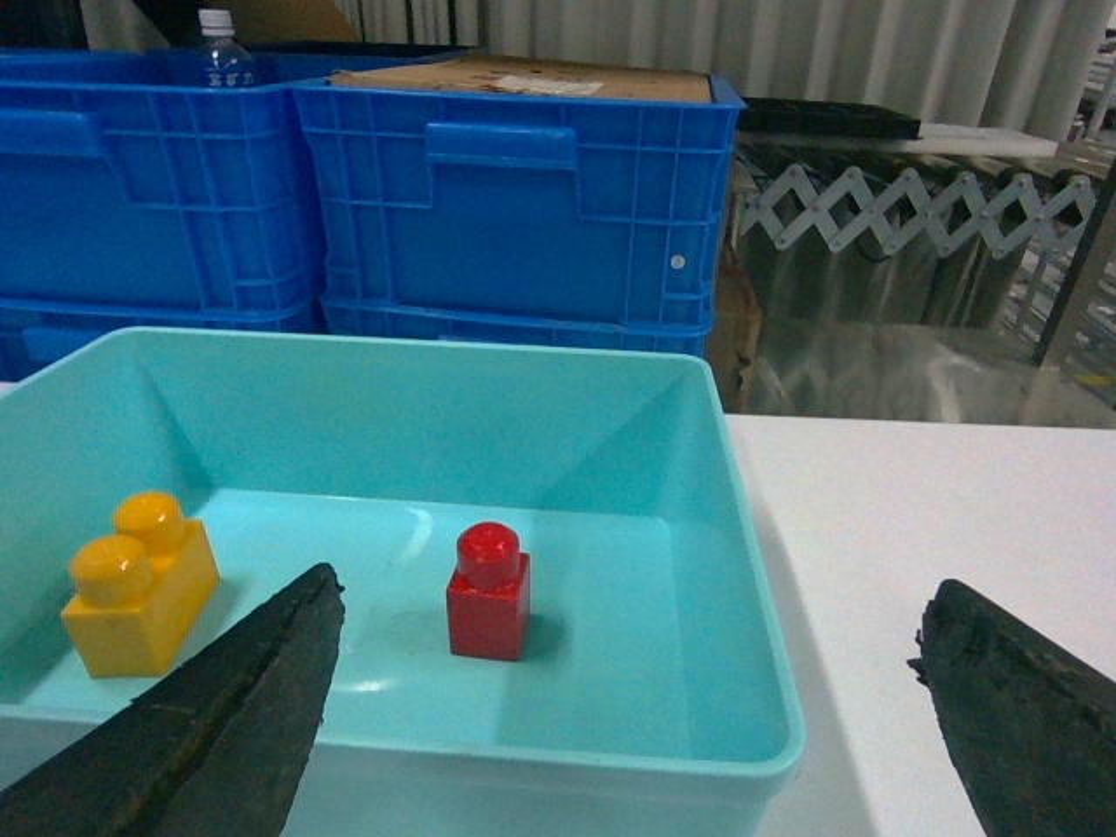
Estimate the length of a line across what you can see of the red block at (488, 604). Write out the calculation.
Real span ≈ 6.0 cm
Edges: (488, 522), (488, 658)
Span in pixels = 658 − 522 = 136 px
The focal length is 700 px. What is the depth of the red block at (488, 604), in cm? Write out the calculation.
Depth = focal length × real span / span in pixels = 700 × 6.0 / 136 = 30.9 cm
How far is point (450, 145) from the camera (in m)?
0.477
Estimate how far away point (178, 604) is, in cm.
30.1
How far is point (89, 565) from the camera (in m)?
0.265
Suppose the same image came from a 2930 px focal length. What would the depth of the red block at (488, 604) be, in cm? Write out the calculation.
Depth = focal length × real span / span in pixels = 2930 × 6.0 / 136 = 129.3 cm
